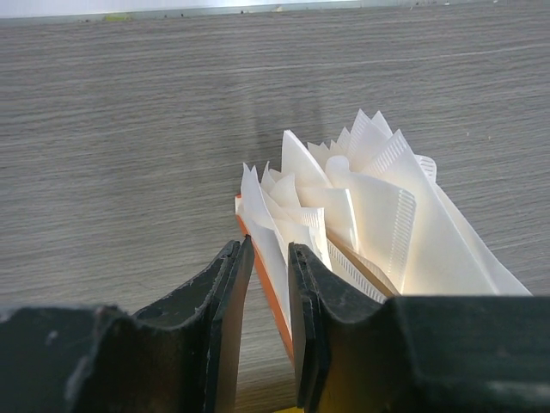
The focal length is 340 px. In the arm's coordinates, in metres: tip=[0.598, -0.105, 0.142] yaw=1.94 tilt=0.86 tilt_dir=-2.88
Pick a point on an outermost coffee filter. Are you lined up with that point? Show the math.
Outermost coffee filter: at (262, 227)
Spot straight below the gripper: (263, 243)
Gap right in the picture ~ 0.000 m
Gap up in the picture ~ 0.009 m
Picture right, in the arm's axes = (cos(yaw), sin(yaw)) = (cos(1.94), sin(1.94)) = (-0.361, 0.933)
Picture up, in the arm's axes = (-sin(yaw), cos(yaw)) = (-0.933, -0.361)
Move = gap right * picture right + gap up * picture up = 0.000 * (-0.361, 0.933) + 0.009 * (-0.933, -0.361) = (-0.008, -0.003) m
Goal = tip + move = (0.598, -0.105) + (-0.008, -0.003) = (0.590, -0.108) m
Length of the move = sqrt((-0.008)**2 + (-0.003)**2) = 0.009 m
Lined up (within 0.02 m)? 0.009 < 0.02, so yes
